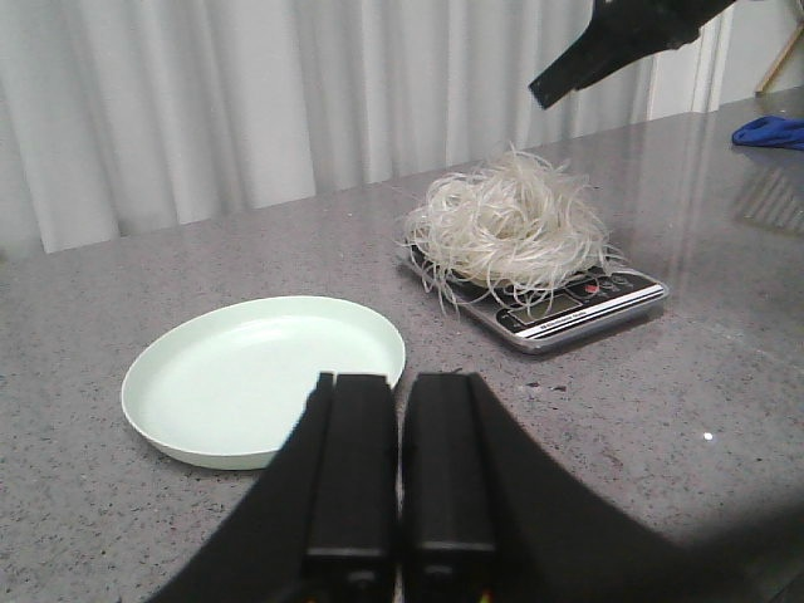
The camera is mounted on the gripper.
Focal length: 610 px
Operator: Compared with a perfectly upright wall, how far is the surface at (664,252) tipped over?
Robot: around 90°
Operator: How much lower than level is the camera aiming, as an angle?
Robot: around 28°
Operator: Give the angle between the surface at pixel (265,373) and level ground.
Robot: around 1°
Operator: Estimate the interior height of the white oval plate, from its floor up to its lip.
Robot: around 1.9 centimetres
